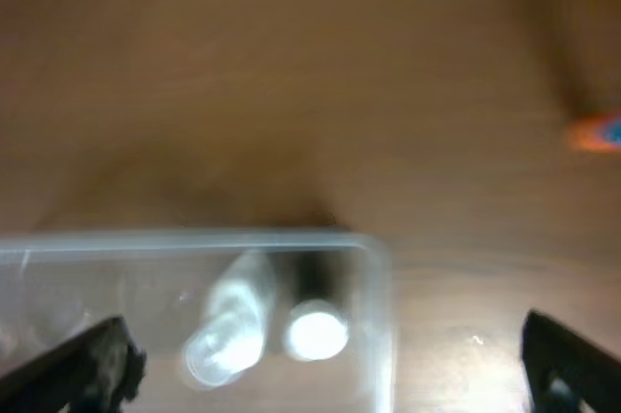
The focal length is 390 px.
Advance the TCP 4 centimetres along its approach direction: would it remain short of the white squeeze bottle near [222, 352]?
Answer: yes
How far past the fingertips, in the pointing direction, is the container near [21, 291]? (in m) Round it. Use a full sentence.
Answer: The fingertips would draw level with the container near [21, 291] after a forward move of 0.21 metres.
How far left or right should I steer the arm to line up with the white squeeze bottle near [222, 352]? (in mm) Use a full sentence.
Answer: The lateral move that lines the hand up with the white squeeze bottle near [222, 352] is 50 millimetres to the left.
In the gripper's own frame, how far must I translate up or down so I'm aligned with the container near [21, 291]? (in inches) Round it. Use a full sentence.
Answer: In the gripper's frame, the vertical correction needed to align with the container near [21, 291] is 6 inches down.
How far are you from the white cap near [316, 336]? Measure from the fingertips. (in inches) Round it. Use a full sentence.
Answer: Distance from the claw tips to the white cap near [316, 336] is estimated at 6 inches.
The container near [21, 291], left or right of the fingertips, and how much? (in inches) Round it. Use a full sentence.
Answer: The left/right displacement of the container near [21, 291] relative to the tool tip is 10 inches to the left.
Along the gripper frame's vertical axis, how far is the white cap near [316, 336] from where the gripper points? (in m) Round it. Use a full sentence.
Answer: In the tool frame, the vertical correction needed to align with the white cap near [316, 336] is 0.10 metres down.
